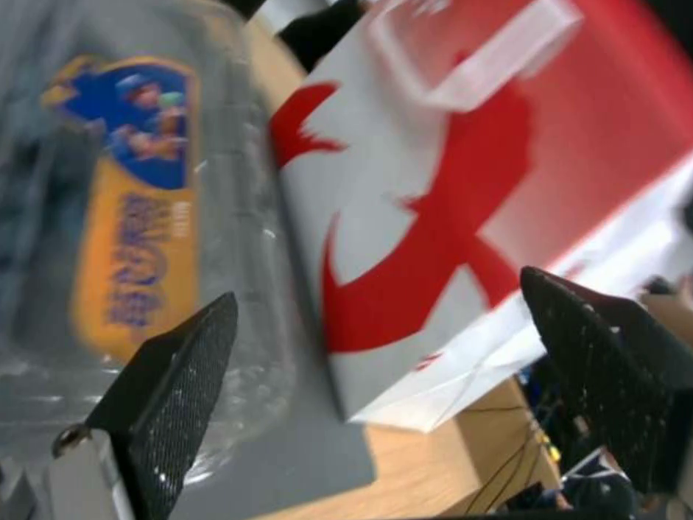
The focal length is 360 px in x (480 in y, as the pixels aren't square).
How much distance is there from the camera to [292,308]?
0.289 metres

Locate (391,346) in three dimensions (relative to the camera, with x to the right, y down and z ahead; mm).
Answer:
(35, 50, 274)

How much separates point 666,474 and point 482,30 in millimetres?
259

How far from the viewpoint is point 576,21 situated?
231mm

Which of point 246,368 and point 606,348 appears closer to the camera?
point 606,348

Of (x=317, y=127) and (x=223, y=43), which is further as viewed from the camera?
(x=223, y=43)

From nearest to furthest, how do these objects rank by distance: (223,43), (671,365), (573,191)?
(671,365) → (573,191) → (223,43)

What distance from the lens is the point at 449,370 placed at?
0.289 meters

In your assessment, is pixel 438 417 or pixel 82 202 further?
pixel 438 417

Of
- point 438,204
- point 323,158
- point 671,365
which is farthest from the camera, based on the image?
point 323,158

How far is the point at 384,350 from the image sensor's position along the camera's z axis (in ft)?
0.907

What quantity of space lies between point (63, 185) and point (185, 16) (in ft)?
0.892

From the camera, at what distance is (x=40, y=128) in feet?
0.562

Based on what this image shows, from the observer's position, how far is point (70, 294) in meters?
0.149

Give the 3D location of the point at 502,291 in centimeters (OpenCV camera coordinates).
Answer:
(10.5, 1.6, 24.0)

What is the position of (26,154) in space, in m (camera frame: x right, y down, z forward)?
(-0.144, -0.036, 0.160)

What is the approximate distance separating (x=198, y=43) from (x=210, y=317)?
1.142 ft

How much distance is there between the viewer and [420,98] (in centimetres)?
23.9

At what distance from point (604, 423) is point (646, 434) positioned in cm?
1.3

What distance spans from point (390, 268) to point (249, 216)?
0.121 metres

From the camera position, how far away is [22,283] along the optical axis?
0.445 ft

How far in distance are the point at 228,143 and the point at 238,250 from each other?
102mm

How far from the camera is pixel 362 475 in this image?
26.3cm
